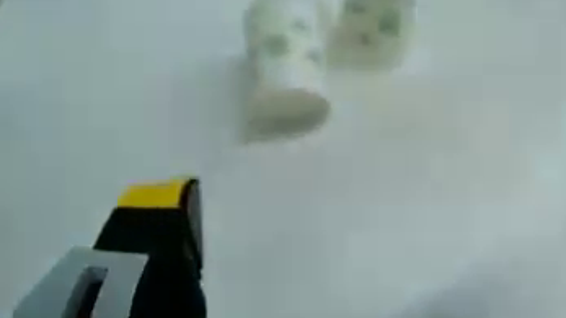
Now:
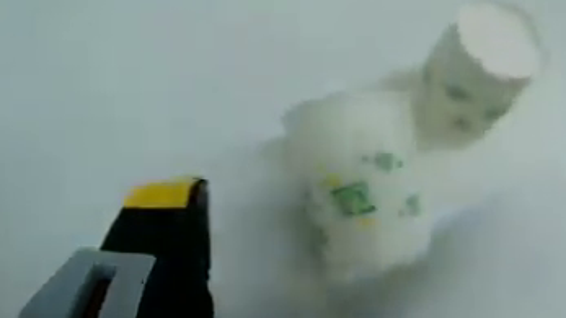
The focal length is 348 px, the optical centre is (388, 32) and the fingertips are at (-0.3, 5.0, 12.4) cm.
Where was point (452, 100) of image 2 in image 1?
[355, 15]
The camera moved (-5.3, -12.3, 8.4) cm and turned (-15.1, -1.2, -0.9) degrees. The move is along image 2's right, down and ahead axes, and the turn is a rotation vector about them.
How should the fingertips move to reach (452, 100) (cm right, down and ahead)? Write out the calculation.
Match in image 1: (355, 15)
Lens distortion: small
With the camera's turn undone = (355, 15) rotated by (15.1, 1.2, 0.9) degrees = (362, -81)
Shift in y = -81 - 100 = -181 px
Pixels from centre = -81 - 32 = -113 px
Depth = (focal length · move down - pixels from centre · move ahead) / shift = (348 · (-12.3) - (-113) · 8.4) / (-181) = (-4280.4 - (-949.2)) / (-181) = -3331.2 / (-181) = 18.4 cm
Right of the camera ≈ 3.5 cm
Down from the camera ≈ 3.7 cm
From the fingertips = (right, down, depth) - fingertips = (3.5, 3.7, 18.4) - (-0.3, 5.0, 12.4) = (3.8, -1.3, 6.0) cm
Would closing now pinch that exact spot? no
